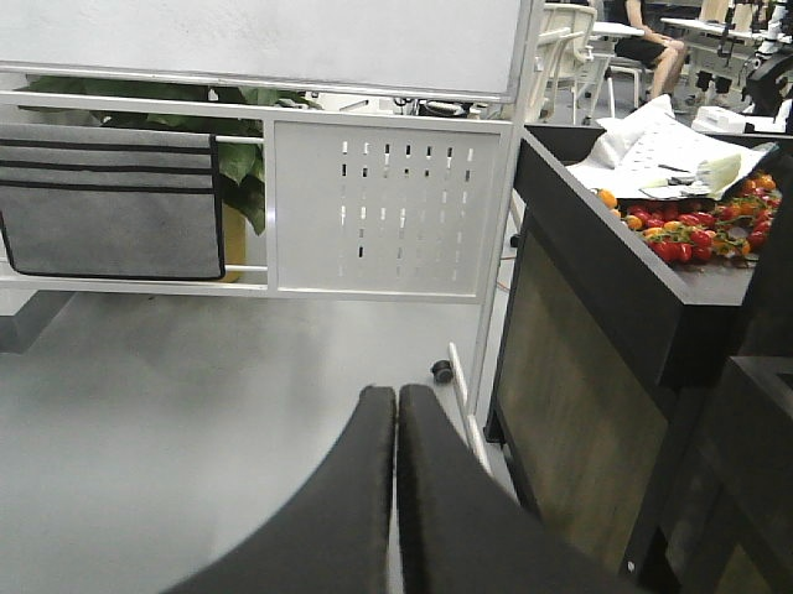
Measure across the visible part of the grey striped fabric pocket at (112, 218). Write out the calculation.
Actual size ≈ 28.7 cm
Edge pixels: (112, 129), (112, 277)
Size in the image = 277 - 129 = 148 px
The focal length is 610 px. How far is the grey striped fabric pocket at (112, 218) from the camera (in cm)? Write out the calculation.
Distance from the camera = focal length × actual size / size in the image = 610 × 28.7 / 148 = 118.3 cm
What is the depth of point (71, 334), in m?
1.734
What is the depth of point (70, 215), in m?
1.122
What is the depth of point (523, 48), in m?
1.041
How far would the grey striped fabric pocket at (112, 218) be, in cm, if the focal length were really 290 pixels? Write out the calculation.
Distance from the camera = focal length × actual size / size in the image = 290 × 28.7 / 148 = 56.2 cm
